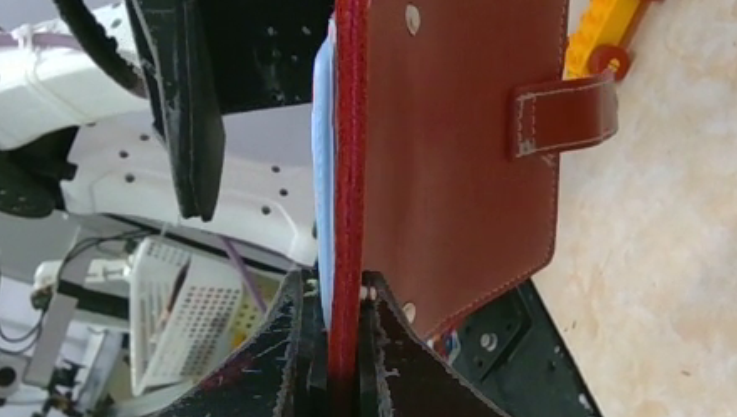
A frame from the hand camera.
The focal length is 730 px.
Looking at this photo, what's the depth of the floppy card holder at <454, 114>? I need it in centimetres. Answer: Close to 16.8 centimetres.
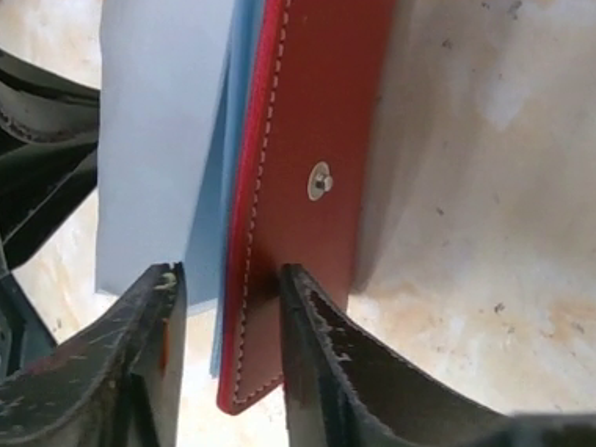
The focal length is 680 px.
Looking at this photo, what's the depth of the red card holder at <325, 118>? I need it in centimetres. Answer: Close to 15.9 centimetres.
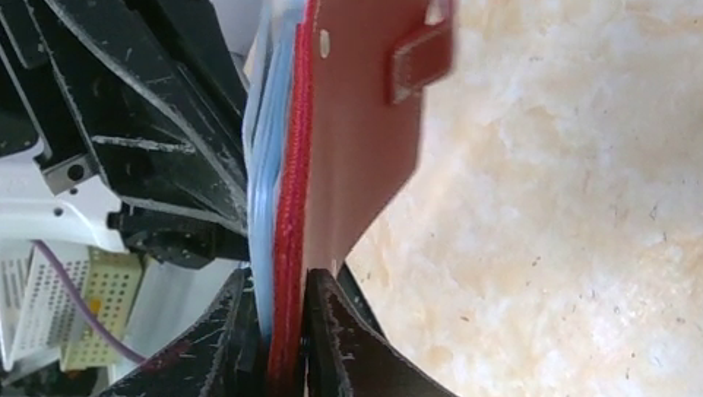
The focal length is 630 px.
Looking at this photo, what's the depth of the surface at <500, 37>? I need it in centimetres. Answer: Close to 38.3 centimetres.
